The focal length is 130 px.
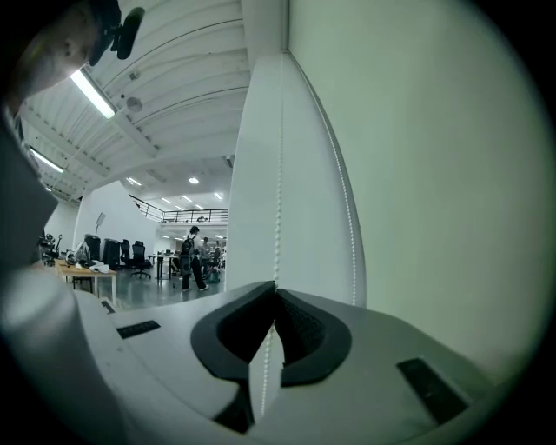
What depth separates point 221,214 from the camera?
3603mm

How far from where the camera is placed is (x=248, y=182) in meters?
0.242

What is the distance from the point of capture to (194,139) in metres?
1.418

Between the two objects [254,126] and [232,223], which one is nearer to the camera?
[232,223]

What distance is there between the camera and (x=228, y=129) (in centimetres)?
136.0

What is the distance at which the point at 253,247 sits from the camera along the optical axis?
0.699 ft

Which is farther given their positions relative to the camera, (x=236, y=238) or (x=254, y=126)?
(x=254, y=126)

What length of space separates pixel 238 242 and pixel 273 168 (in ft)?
0.513

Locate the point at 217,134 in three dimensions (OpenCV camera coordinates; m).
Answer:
(-0.728, -1.108, 1.402)

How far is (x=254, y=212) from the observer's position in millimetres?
227

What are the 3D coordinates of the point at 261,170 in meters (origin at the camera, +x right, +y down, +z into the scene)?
(-0.028, -0.100, 0.247)

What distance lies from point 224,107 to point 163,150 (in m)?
1.195

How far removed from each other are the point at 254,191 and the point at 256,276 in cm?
14.9

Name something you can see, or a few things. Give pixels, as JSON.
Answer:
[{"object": "bead chain", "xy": [277, 247]}]

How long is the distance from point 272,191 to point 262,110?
0.848 ft

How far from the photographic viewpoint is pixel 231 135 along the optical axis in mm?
1445

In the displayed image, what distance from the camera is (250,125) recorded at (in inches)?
11.07

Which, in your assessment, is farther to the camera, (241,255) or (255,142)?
(255,142)
